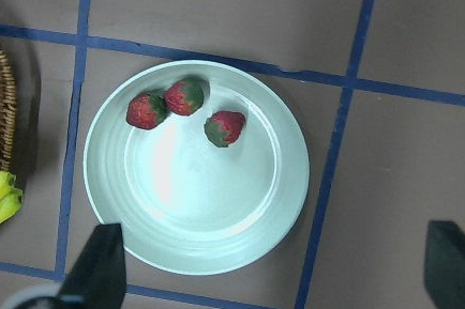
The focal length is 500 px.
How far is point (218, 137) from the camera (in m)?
0.422
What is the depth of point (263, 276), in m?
0.483
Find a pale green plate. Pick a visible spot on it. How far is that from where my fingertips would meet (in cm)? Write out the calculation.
Where the fingertips would meet: at (274, 233), depth ≈ 15.9 cm
Pale green plate: at (201, 209), depth ≈ 46.4 cm
Ahead = object depth - fingertip depth = 46.4 - 15.9 = 30.5 cm
Right of the fingertips ≈ -4.5 cm
Down from the fingertips ≈ 5.2 cm
Straight-line distance = √(ahead² + right² + down²) = √(30.5² + (-4.5)² + 5.2²) = 31.3 cm
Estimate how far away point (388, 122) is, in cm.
44.3
